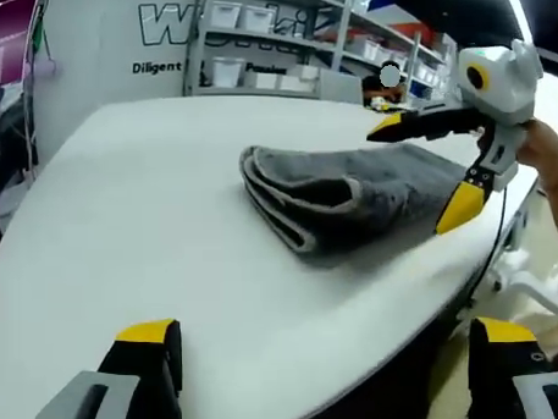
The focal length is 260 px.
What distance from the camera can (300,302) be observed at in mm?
151

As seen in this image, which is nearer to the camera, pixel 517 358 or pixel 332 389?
pixel 517 358

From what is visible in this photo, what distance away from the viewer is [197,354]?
0.11 meters

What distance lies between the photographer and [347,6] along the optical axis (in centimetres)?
209.1

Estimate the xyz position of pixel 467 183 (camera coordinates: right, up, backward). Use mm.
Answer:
(142, 20, -159)

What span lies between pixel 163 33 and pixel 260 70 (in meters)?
1.25

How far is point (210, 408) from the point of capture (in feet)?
0.29

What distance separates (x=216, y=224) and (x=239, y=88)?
2.30 meters

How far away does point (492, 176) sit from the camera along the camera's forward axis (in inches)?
5.87

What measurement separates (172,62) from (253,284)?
9.135ft

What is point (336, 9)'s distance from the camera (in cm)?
230.0

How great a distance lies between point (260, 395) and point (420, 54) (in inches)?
191.30

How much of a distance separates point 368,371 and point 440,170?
34.7 cm

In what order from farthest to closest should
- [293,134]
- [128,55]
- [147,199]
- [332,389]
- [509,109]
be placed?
1. [128,55]
2. [293,134]
3. [147,199]
4. [509,109]
5. [332,389]

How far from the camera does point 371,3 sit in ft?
9.34

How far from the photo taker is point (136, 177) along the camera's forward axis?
0.925ft

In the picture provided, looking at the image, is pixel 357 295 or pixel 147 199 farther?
pixel 147 199

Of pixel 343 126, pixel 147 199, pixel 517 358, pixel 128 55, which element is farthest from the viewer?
pixel 128 55

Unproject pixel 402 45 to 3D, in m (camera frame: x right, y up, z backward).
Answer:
(1.869, 2.681, -3.230)

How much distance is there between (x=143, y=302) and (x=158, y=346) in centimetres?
7.2

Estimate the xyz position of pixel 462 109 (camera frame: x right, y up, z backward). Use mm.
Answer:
(183, 106, -203)

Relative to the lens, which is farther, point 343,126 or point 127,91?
point 127,91

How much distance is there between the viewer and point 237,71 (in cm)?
221.1
